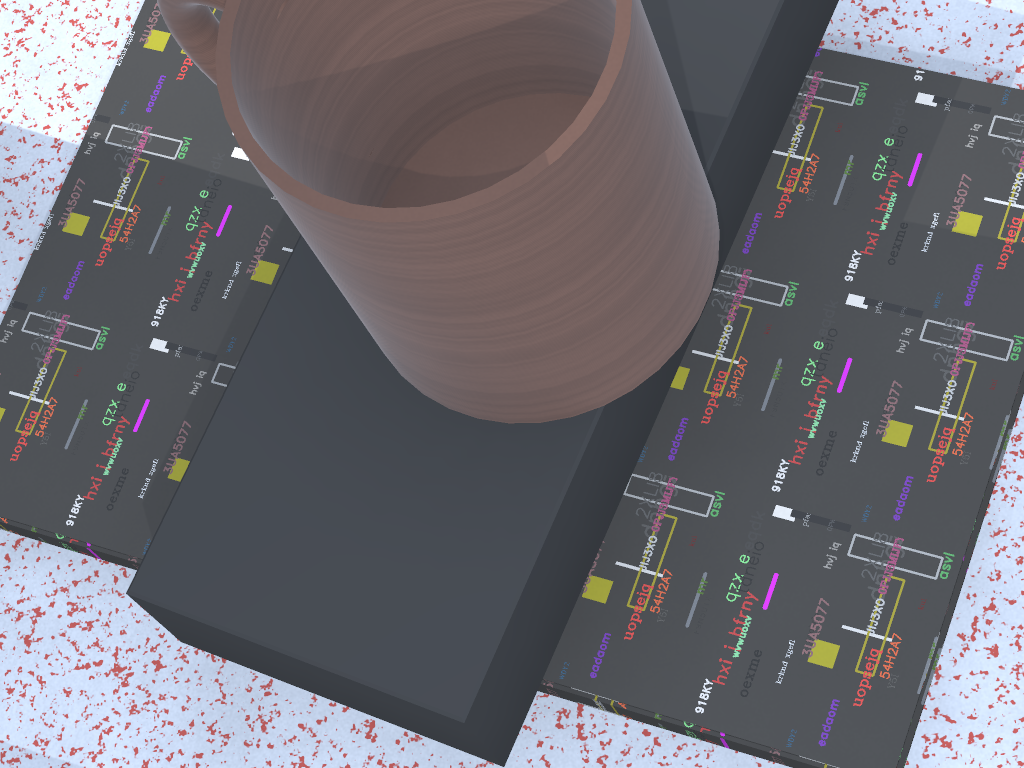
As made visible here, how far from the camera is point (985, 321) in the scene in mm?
626

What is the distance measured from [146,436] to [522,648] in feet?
0.396

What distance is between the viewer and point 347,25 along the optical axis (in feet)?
1.895

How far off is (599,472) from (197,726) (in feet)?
0.379

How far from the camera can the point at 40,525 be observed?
2.173 ft

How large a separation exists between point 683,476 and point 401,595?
76 mm

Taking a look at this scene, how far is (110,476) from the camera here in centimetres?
66.3

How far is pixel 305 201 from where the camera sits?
20.36 inches

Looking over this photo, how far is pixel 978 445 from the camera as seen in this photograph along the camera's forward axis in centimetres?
61.5

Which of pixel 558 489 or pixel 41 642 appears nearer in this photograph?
pixel 558 489

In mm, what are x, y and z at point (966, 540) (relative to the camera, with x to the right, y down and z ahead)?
(100, 34, 607)

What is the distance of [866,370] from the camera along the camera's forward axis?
0.628 m

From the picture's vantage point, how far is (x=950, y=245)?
63.5 centimetres

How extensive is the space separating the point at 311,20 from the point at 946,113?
0.543ft

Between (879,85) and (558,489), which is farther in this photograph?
(879,85)

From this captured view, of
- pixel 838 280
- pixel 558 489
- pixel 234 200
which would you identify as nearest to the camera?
pixel 558 489

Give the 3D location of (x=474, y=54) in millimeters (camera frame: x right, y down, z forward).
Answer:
(-8, -73, 609)

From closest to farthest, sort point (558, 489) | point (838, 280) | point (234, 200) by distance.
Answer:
point (558, 489) < point (838, 280) < point (234, 200)

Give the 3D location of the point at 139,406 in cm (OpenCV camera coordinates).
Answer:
(-9.0, 0.5, 66.8)

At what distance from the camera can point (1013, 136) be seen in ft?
2.107

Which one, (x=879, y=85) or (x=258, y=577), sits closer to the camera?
(x=258, y=577)

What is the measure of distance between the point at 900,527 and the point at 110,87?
0.777 ft

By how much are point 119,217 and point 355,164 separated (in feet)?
0.345
